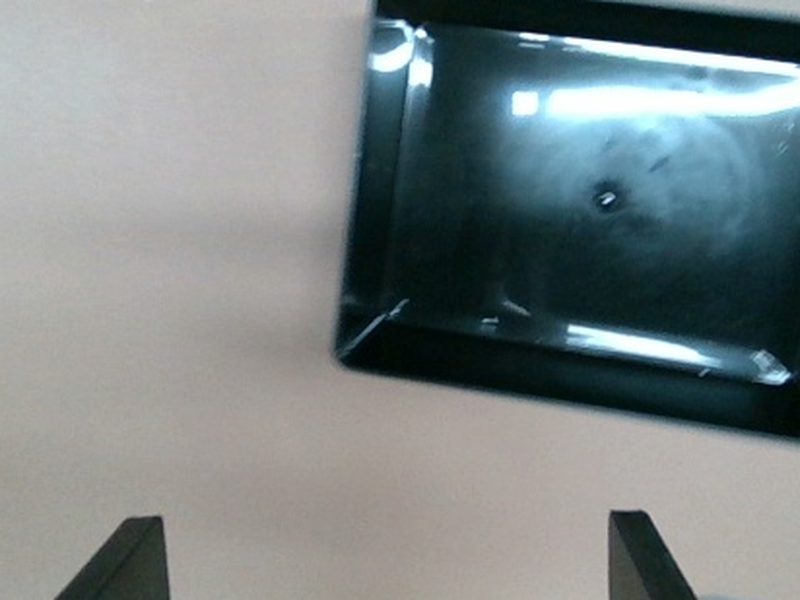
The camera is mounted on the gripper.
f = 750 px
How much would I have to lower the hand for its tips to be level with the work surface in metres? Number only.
0.397

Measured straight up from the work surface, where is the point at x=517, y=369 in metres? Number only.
0.037

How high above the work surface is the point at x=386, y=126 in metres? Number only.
0.021

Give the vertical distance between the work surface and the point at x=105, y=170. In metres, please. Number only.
0.000

